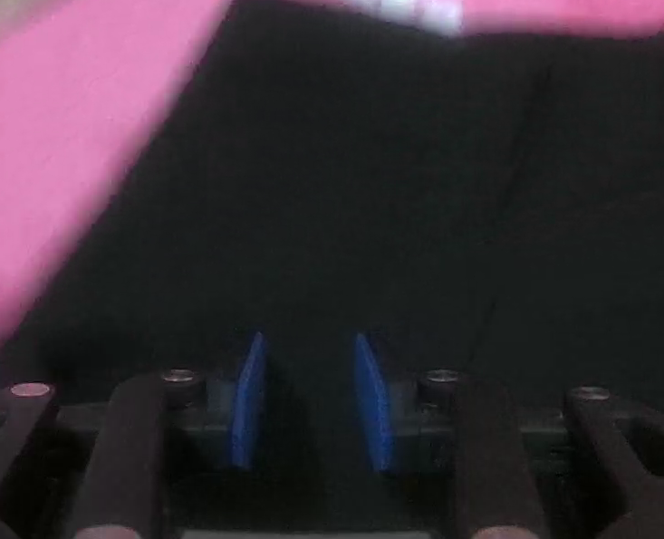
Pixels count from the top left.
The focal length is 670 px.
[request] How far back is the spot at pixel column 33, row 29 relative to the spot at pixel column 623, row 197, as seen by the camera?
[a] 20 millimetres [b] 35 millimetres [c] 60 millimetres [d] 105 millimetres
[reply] d
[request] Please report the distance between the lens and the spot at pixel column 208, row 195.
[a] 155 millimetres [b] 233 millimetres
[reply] b
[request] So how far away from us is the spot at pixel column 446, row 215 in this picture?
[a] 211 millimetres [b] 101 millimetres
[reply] a
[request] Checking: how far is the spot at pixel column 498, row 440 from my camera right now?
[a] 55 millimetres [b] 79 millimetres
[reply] b
